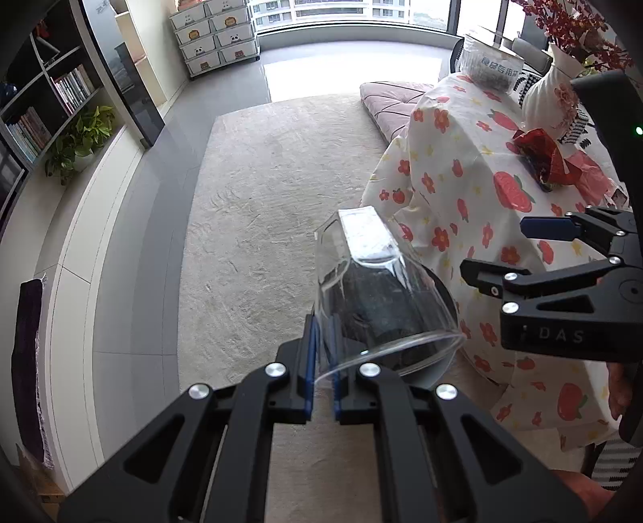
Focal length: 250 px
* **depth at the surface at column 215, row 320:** 0.638m.
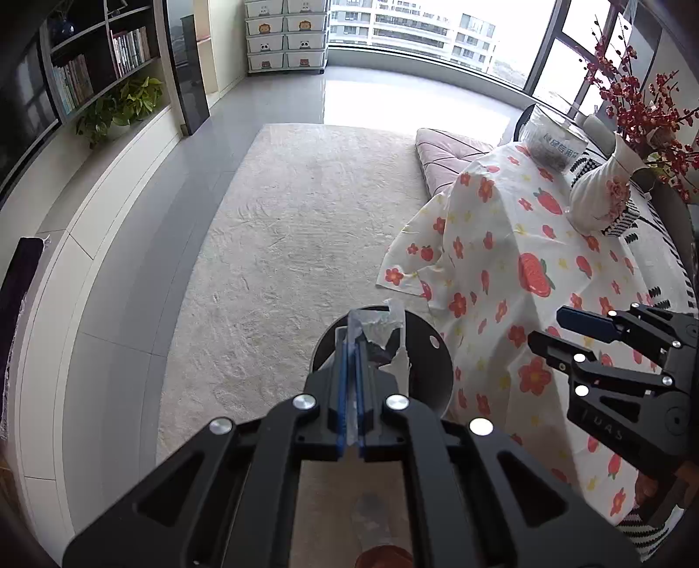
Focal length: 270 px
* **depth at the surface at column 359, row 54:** 1.825m.
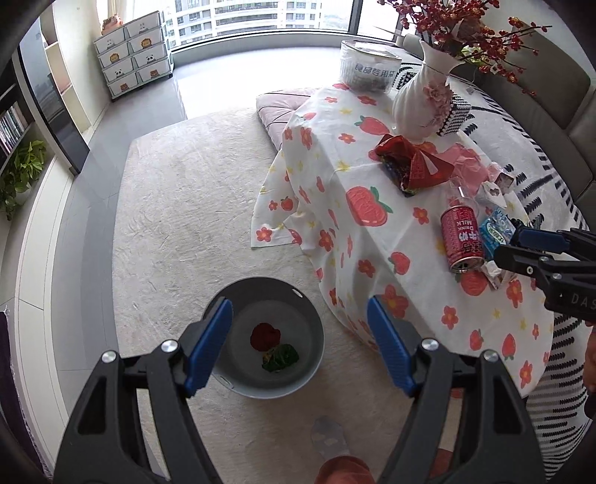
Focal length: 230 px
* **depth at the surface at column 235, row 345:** 0.559m.
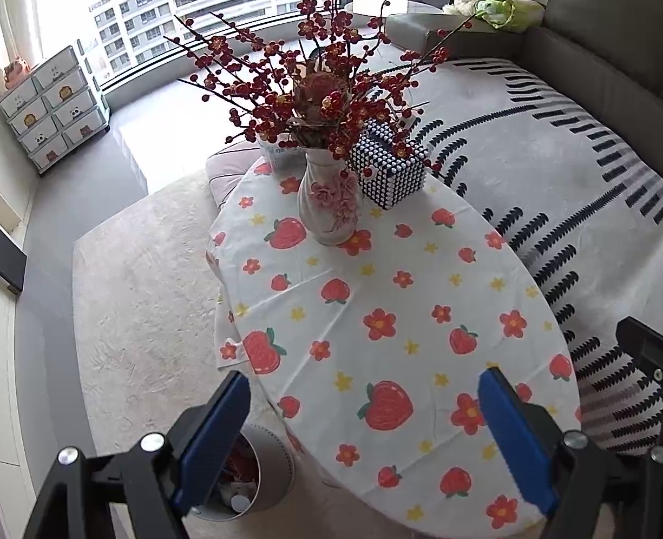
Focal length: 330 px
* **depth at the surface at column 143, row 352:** 0.971m.
